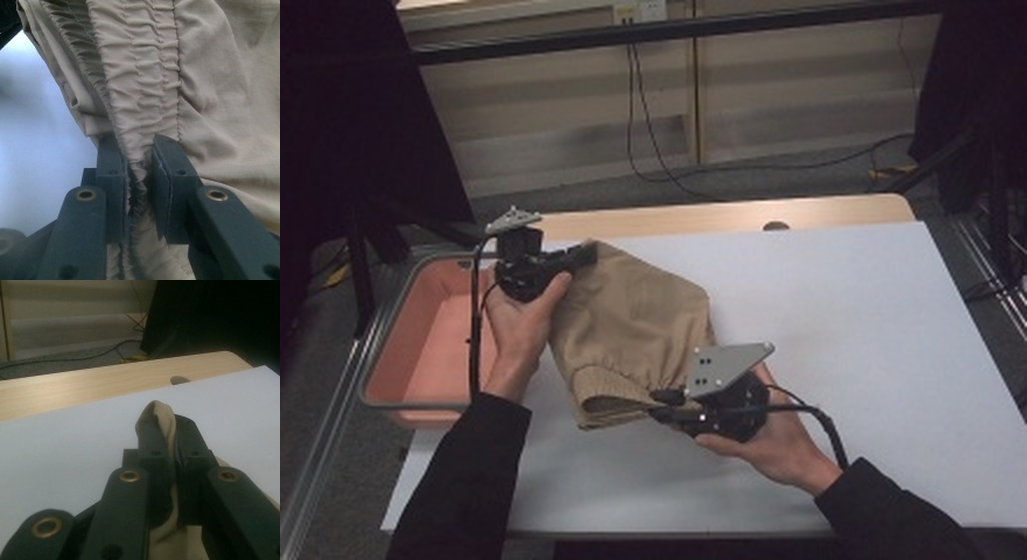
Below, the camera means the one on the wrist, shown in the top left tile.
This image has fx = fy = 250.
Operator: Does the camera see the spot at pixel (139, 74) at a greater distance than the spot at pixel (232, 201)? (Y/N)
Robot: Y.
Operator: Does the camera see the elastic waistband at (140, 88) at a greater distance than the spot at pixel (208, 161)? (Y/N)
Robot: N.
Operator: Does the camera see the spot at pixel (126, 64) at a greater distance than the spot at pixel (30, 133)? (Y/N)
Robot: N.
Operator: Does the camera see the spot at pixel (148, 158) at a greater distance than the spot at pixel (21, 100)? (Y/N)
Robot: N.
